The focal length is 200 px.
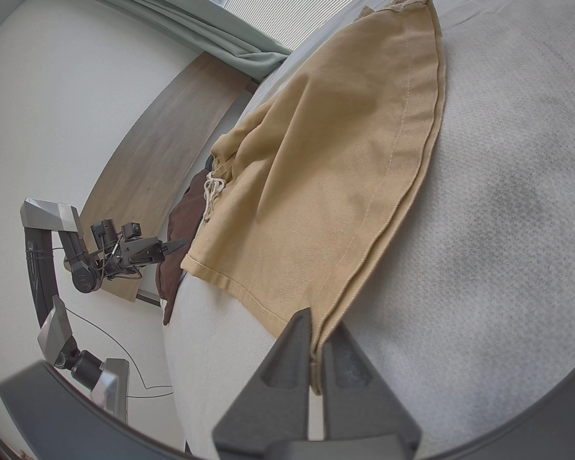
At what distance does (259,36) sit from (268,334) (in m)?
1.38

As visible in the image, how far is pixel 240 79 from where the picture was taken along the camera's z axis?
1098 mm

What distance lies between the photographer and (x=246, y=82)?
3.666 feet

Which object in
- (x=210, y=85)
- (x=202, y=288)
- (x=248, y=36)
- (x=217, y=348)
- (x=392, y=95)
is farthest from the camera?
(x=210, y=85)

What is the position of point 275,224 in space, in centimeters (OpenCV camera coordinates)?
(-1.2, -0.5, 19.3)

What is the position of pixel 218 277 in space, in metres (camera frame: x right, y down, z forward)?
(-0.086, 0.059, 0.242)

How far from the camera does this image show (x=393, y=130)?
11.2 centimetres

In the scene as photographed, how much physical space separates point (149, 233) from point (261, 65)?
1103 mm

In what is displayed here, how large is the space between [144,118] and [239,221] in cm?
106.9

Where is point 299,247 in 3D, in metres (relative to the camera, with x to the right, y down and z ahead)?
(0.009, 0.013, 0.155)

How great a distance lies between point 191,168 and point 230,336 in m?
0.99

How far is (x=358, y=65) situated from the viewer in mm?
120

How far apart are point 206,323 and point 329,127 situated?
0.29 m

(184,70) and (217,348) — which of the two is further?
(184,70)

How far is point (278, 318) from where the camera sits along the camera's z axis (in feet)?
0.49

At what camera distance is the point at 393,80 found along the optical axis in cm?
11.3

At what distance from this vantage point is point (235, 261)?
234 millimetres

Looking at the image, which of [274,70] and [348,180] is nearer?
[348,180]

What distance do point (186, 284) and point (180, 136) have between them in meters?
0.88

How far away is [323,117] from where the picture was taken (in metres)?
0.15

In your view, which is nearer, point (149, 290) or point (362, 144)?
point (362, 144)

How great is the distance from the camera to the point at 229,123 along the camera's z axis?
3.511ft

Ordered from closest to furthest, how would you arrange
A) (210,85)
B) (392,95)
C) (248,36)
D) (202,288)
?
(392,95) < (202,288) < (248,36) < (210,85)
